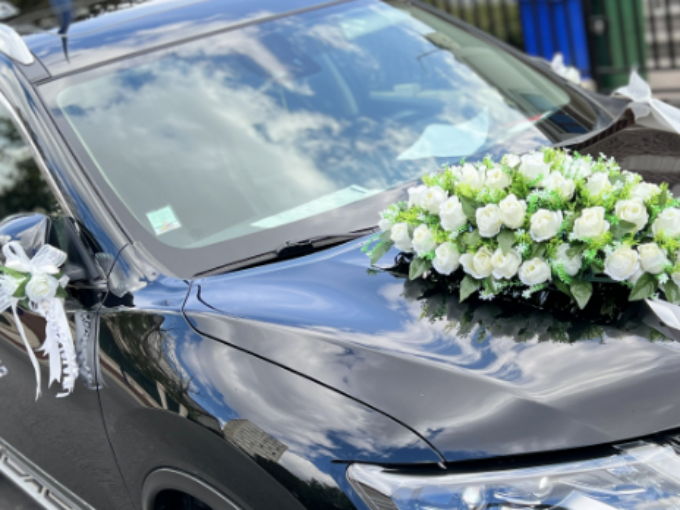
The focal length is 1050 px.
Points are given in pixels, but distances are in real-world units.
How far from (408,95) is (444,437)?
169cm

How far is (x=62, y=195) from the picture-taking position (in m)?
2.92

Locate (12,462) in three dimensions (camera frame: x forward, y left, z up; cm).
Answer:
(386, 119, -76)

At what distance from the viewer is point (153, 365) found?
251cm

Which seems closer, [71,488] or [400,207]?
[400,207]

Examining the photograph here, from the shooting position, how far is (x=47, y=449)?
10.9 feet

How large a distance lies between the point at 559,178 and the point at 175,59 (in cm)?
150

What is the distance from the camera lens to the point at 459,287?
2.29 meters

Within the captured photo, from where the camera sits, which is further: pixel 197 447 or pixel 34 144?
pixel 34 144

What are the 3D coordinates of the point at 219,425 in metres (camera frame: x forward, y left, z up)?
(2.27, 0.26, -0.37)

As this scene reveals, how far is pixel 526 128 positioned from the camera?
3.23 meters

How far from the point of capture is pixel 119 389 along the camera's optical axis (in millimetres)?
2642

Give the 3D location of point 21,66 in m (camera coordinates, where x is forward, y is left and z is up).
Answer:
(3.30, 0.96, 0.57)

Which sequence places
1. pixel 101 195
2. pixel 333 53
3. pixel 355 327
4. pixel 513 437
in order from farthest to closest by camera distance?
pixel 333 53 > pixel 101 195 > pixel 355 327 > pixel 513 437

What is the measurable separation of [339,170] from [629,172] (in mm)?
847

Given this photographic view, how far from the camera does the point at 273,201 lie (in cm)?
296

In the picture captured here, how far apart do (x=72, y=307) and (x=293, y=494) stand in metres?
1.02

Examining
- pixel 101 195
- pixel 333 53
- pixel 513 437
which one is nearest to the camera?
pixel 513 437

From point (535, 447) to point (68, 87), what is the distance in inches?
76.5

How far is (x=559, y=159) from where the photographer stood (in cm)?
241

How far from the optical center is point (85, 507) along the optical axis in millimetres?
3242

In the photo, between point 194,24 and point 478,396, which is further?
point 194,24

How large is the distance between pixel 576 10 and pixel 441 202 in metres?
7.63
